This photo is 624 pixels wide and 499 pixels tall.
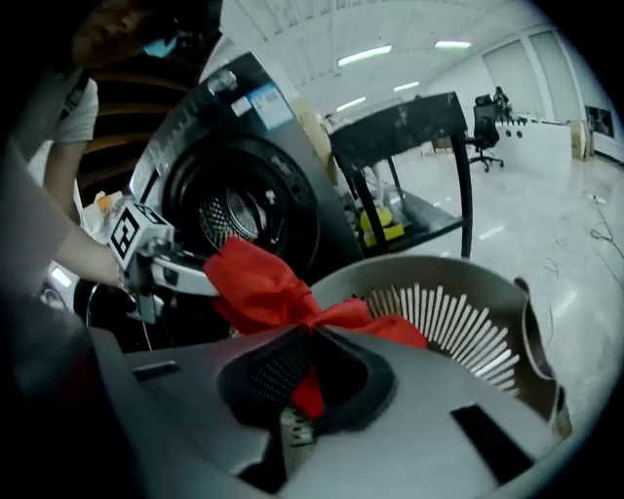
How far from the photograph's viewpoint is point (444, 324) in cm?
20.5

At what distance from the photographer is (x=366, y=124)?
1.169 ft

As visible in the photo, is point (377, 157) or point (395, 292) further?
point (377, 157)

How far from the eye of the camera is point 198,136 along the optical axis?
24.8 centimetres

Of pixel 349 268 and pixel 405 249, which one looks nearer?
pixel 349 268

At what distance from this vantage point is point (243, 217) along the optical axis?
31.22 inches

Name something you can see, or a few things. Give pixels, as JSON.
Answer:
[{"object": "black table", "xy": [409, 167]}, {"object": "red cloth", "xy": [263, 283]}, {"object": "basket", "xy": [468, 311]}]

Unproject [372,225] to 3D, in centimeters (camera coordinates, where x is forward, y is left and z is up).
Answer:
(57.5, -23.8, 9.9)

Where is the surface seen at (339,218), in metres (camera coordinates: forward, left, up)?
(0.381, -0.066, 0.082)

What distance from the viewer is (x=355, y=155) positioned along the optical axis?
414 mm

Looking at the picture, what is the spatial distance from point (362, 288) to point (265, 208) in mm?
720

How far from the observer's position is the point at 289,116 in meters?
0.26

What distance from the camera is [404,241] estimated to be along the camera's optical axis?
1.984ft

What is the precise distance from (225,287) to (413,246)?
70.3cm

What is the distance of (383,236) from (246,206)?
72.9 centimetres

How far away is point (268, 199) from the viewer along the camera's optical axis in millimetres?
789

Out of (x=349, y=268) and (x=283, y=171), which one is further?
(x=283, y=171)

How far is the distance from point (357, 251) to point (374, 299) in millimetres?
183
